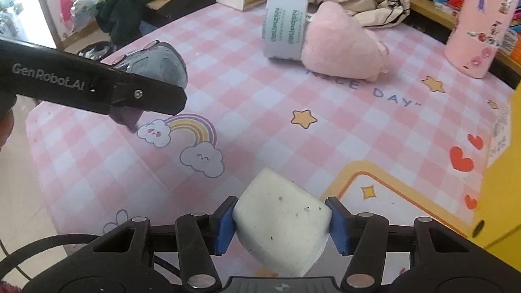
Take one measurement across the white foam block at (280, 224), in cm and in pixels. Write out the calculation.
Real span ≈ 4.0 cm
Edge pixels: (258, 260), (303, 190)
Apparent span = √((303 − 258)² + (260 − 190)²) = 83 px
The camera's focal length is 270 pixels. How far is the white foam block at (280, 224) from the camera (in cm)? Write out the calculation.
Depth = focal length × real span ÷ apparent span = 270 × 4.0 ÷ 83 = 13.0 cm
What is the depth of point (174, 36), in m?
0.37
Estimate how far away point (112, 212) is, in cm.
19.5
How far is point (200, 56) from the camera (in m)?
0.34
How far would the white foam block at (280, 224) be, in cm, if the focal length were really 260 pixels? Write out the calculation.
Depth = focal length × real span ÷ apparent span = 260 × 4.0 ÷ 83 = 12.5 cm
